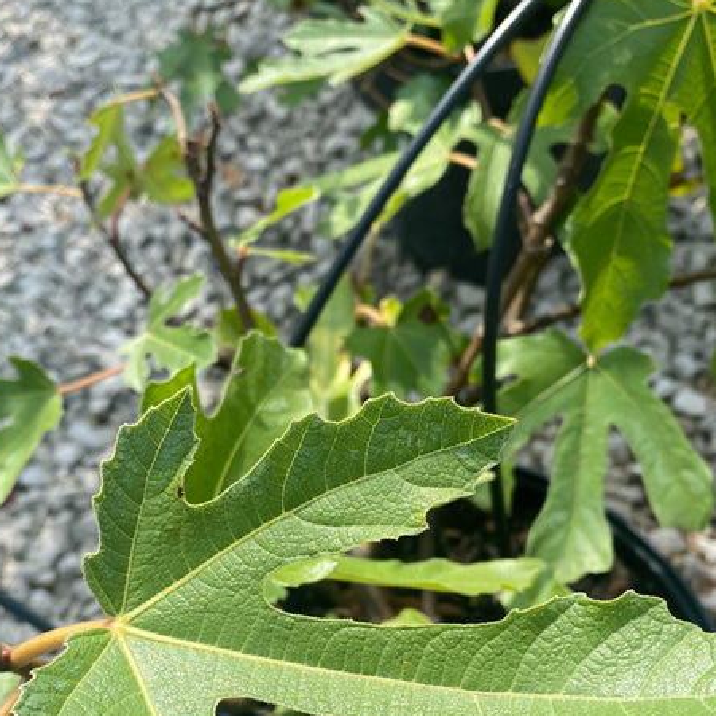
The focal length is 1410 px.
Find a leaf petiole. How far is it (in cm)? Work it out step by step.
Location: (50, 642)
Edges: (10, 661), (108, 619)
Size in the image = √((108 − 10)² + (661 − 619)²) = 107 px
Actual size ≈ 3.2 cm
Depth = focal length × actual size / size in the image = 1410 × 3.2 / 107 = 42.2 cm
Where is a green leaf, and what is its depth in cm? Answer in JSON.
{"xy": [338, 667], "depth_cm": 40.1}
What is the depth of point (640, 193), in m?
0.535
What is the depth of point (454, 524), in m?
0.722
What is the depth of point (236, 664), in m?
0.406
